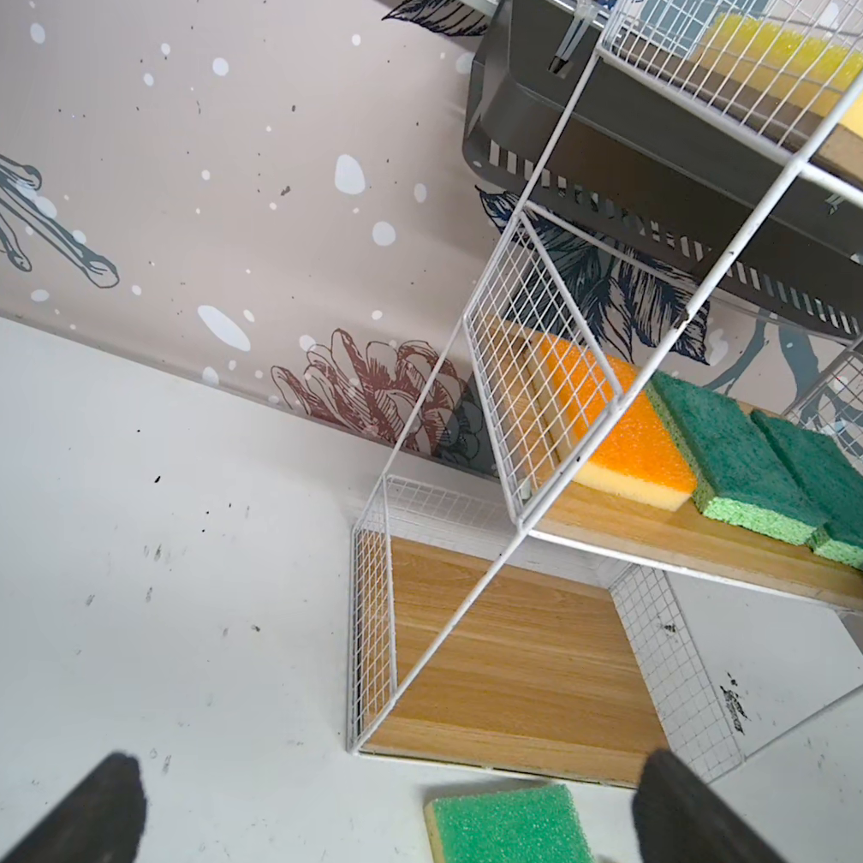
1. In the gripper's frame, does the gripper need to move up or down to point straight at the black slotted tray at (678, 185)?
Shift up.
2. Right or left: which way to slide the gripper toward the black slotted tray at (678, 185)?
Should be right.
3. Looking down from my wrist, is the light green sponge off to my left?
no
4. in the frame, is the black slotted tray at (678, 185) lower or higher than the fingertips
In the frame, the black slotted tray at (678, 185) appears higher than the fingertips.
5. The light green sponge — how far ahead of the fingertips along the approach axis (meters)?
0.170 m from the fingertips.
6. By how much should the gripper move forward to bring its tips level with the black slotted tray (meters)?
Close to 0.357 m.
